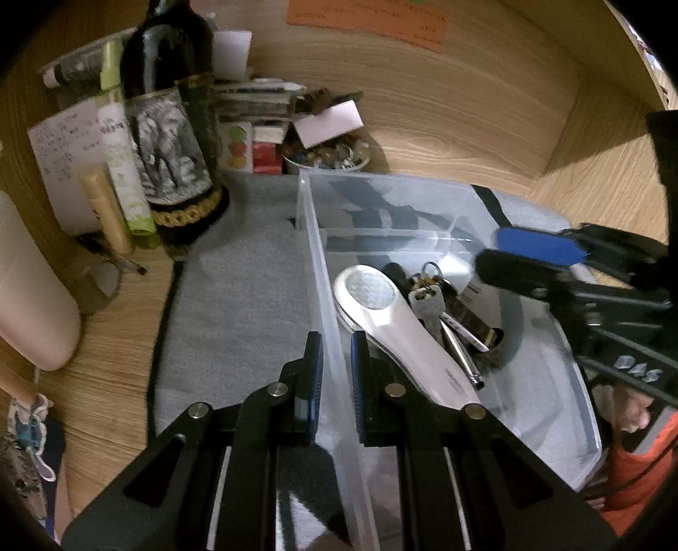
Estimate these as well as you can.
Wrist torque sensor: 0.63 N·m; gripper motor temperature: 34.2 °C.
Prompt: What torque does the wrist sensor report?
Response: The wrist sensor reports a torque of 0.63 N·m.

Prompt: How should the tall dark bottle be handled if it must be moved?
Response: It should be gripped firmly around its body and kept upright so that it does not fall or break.

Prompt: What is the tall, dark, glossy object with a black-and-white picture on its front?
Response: A decorated bottle.

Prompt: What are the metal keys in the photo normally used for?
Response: Keys are normally used for locking and unlocking locks.

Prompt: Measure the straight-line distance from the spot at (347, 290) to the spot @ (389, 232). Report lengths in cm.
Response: approx 9.9 centimetres

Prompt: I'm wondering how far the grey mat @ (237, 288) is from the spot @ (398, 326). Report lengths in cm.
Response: Somewhere around 12.5 centimetres.

